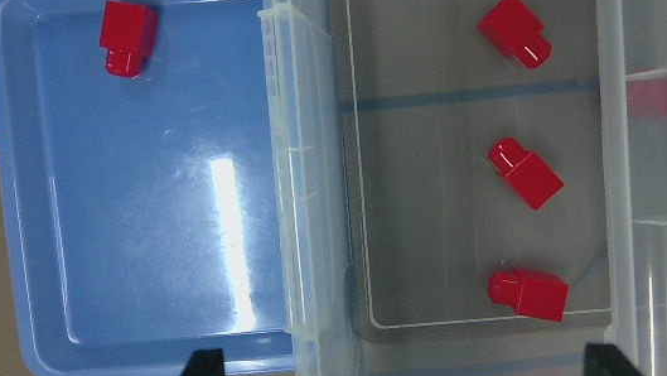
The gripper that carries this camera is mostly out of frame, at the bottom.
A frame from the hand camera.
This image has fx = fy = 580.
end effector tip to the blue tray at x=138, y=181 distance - 39.0 cm
